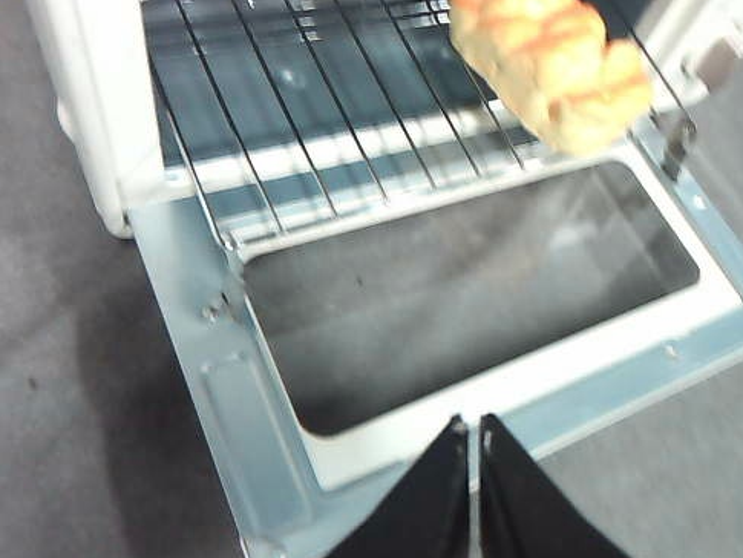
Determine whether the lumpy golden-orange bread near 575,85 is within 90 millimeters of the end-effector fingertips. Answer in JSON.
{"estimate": false}

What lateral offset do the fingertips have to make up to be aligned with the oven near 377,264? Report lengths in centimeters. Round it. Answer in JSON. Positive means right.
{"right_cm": -5}

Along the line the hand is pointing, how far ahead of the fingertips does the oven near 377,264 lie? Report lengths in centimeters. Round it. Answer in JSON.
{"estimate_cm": 23}

